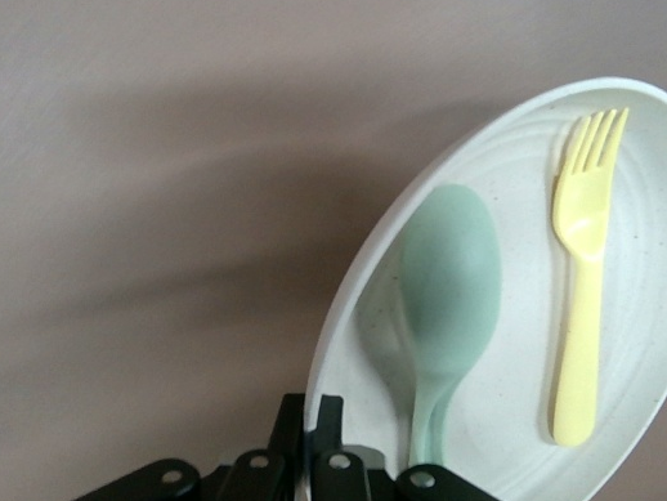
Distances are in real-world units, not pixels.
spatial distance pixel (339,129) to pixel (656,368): 19.3 cm
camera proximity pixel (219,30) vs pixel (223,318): Pixel (219,30)
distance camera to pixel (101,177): 22.7 cm
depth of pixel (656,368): 23.3 cm
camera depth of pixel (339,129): 25.3 cm
